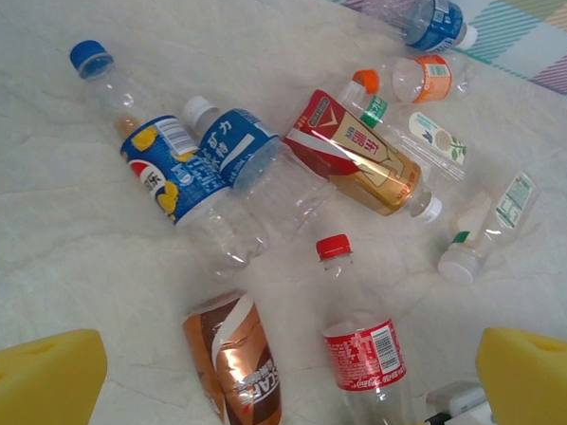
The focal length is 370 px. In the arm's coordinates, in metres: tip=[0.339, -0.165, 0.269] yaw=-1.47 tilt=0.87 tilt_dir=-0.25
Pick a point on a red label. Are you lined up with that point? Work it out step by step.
Red label: at (365, 358)
Spot straight below the gripper: (176, 344)
Error right in the picture ~ 0.143 m
Error up in the picture ~ -0.011 m
Picture right, in the arm's axes = (cos(yaw), sin(yaw)) = (cos(-1.47), sin(-1.47)) = (0.101, -0.995)
Picture up, in the arm's axes = (-sin(yaw), cos(yaw)) = (0.995, 0.101)
Move = error right * picture right + error up * picture up = 0.143 * (0.101, -0.995) + (-0.011) * (0.995, 0.101) = (0.003, -0.143) m
Target = tip + move = (0.339, -0.165) + (0.003, -0.143) = (0.342, -0.308) m
Length of the move = sqrt(0.003**2 + (-0.143)**2) = 0.143 m
Lined up (within 0.02 m)? 0.143 >= 0.02, so no
